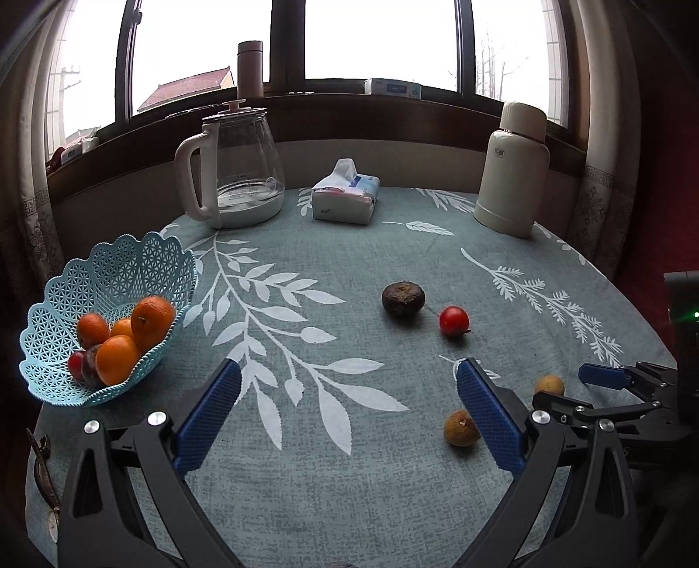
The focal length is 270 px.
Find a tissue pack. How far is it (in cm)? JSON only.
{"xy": [346, 195], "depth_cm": 38.7}
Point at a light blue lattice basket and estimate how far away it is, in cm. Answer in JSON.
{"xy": [122, 266], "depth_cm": 23.3}
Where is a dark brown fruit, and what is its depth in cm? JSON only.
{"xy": [402, 298], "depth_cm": 23.3}
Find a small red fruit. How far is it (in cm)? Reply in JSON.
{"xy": [453, 321], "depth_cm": 21.5}
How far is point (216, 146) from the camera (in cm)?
32.4
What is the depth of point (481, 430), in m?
0.081
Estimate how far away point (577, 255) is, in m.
0.356
